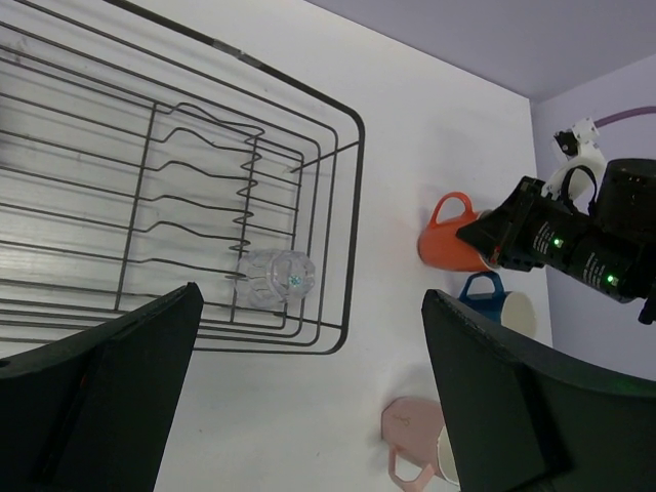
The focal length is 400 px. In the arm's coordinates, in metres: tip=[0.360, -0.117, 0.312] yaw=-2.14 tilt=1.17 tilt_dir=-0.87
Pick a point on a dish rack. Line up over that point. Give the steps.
Dish rack: pixel (154, 166)
Where the gripper would land: (150, 313)
Gap right in the picture ≈ -0.012 m
Gap up in the picture ≈ 0.148 m
Picture right, in the arm's axes = (cos(yaw), sin(yaw)) = (cos(-2.14), sin(-2.14)) = (-0.539, -0.842)
Picture up, in the arm's axes = (-sin(yaw), cos(yaw)) = (0.842, -0.539)
Move = gap right * picture right + gap up * picture up = -0.012 * (-0.539, -0.842) + 0.148 * (0.842, -0.539) = (0.131, -0.070) m
New position = tip + move = (0.360, -0.117) + (0.131, -0.070) = (0.491, -0.187) m
Length of the move = sqrt(0.131^2 + (-0.070)^2) = 0.149 m
Lined up before moving (within 0.02 m)? 0.149 >= 0.02, so no
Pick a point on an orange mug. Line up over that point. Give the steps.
Orange mug: pixel (443, 251)
Where the gripper would land: (150, 313)
Gap right in the picture ≈ 0.358 m
Gap up in the picture ≈ 0.094 m
Picture right, in the arm's axes = (cos(yaw), sin(yaw)) = (cos(-2.14), sin(-2.14)) = (-0.539, -0.842)
Picture up, in the arm's axes = (-sin(yaw), cos(yaw)) = (0.842, -0.539)
Move = gap right * picture right + gap up * picture up = 0.358 * (-0.539, -0.842) + 0.094 * (0.842, -0.539) = (-0.114, -0.352) m
New position = tip + move = (0.360, -0.117) + (-0.114, -0.352) = (0.246, -0.469) m
Length of the move = sqrt((-0.114)^2 + (-0.352)^2) = 0.370 m
Lined up before moving (within 0.02 m)? 0.370 >= 0.02, so no
